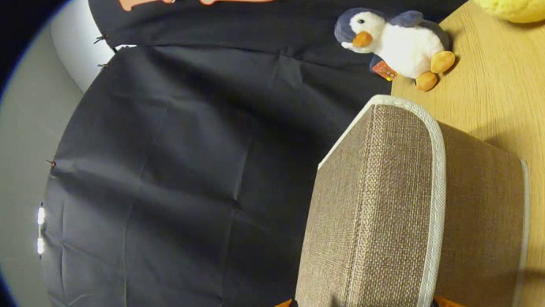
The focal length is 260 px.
Relative to the camera, the brown woven storage box located at [483, 218] sits at a depth of 144 mm.
The distance from the camera to the plush penguin located at [396, 44] is 396 mm.
The point at [190, 289] sits 764 mm from the camera.
Taking depth into account, the point at [332, 124] and the brown woven storage box located at [483, 218] are 801 mm apart.
Between the point at [288, 99] and the point at [499, 155], the one lying at greater depth is the point at [288, 99].
